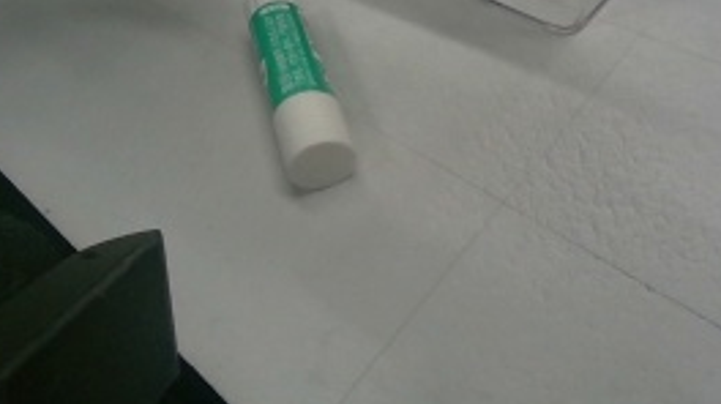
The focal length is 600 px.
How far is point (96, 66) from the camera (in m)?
0.287
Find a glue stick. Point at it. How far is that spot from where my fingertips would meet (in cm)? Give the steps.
Where the fingertips would meet: pixel (452, 249), depth ≈ 11.2 cm
Glue stick: pixel (312, 135), depth ≈ 20.6 cm
Forward = object depth - fingertip depth = 20.6 - 11.2 = 9.4 cm
Right of the fingertips ≈ -4.1 cm
Down from the fingertips ≈ -3.4 cm
Distance = √(forward² + right² + down²) = √(9.4² + (-4.1)² + (-3.4)²) = 10.8 cm
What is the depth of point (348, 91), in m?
0.247
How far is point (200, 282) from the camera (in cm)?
21.5
